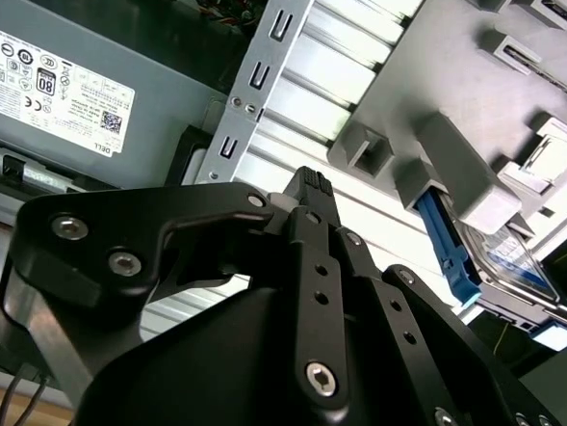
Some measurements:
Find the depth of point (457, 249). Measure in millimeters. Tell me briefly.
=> Measured from the camera, point (457, 249) is 272 mm away.
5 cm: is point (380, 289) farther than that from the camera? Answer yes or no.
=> yes
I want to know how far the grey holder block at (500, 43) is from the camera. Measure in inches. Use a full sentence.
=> Seen from the camera, the grey holder block at (500, 43) lies at a depth of 11.1 in.
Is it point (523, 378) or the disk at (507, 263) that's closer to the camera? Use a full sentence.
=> Of the disk at (507, 263) and point (523, 378), the one nearer the lens is the disk at (507, 263).
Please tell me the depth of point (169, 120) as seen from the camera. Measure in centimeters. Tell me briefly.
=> The depth of point (169, 120) is 19.5 cm.
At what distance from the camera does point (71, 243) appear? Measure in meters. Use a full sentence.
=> In this image, the depth of point (71, 243) is roughly 0.071 m.
